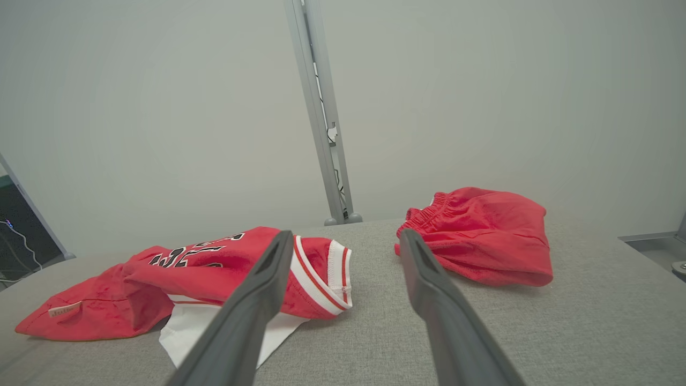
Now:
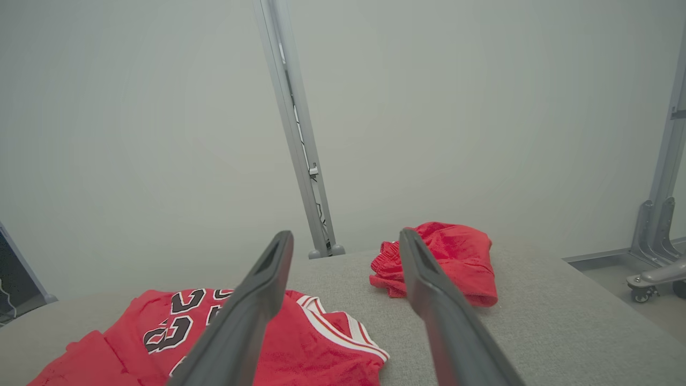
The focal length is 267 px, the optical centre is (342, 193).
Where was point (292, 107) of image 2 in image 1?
[312, 61]
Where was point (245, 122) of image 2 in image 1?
[260, 77]
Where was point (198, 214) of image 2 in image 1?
[212, 176]
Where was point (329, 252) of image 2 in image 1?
[346, 221]
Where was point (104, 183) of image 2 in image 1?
[118, 142]
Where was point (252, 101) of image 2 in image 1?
[268, 53]
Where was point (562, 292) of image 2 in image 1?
[625, 274]
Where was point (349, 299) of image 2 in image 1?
[370, 270]
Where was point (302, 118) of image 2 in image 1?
[322, 74]
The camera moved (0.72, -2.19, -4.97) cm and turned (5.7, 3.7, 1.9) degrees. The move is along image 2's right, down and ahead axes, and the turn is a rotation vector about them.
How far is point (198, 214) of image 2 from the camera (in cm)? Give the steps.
Match in image 1: (212, 176)
Lens distortion: small
Without the rotation = (212, 176) rotated by (-5.7, -3.7, -1.9) degrees = (190, 207)
Shift in x = 190 - 198 = -8 px, too small to triangulate
Depth ≈ 78.2 cm
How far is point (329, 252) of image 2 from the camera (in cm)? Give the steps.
Match in image 1: (346, 221)
Lens distortion: small
Without the rotation = (346, 221) rotated by (-5.7, -3.7, -1.9) degrees = (330, 248)
Shift in y = 248 - 252 = -4 px, too small to triangulate
Depth ≈ 83.9 cm
